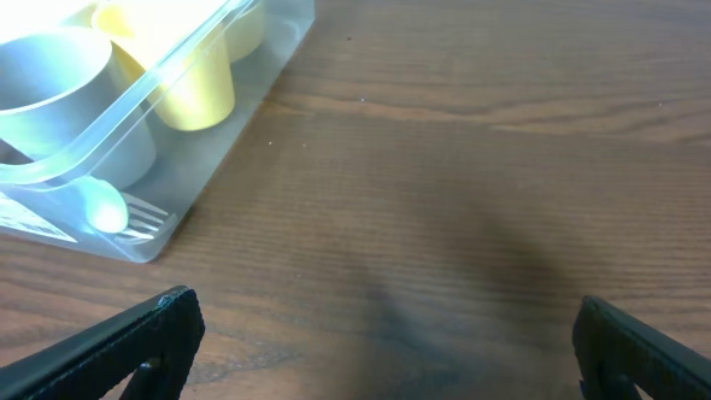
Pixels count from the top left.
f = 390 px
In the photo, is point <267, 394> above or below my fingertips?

below

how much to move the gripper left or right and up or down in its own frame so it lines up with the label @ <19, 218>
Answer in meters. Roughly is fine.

0.20 to the left / 0.03 down

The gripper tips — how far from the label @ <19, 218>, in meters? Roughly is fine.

0.23

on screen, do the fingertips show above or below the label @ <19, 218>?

below

